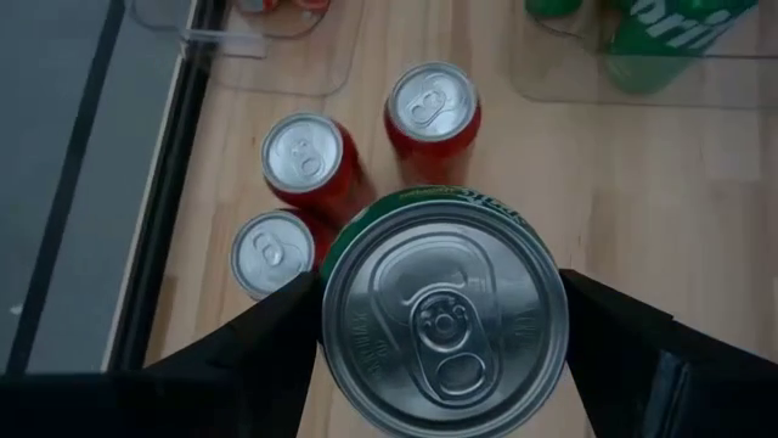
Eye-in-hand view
Operator: fingertips—the held can at column 444, row 319 distance, in cm? Just the number.
Robot: 2.4
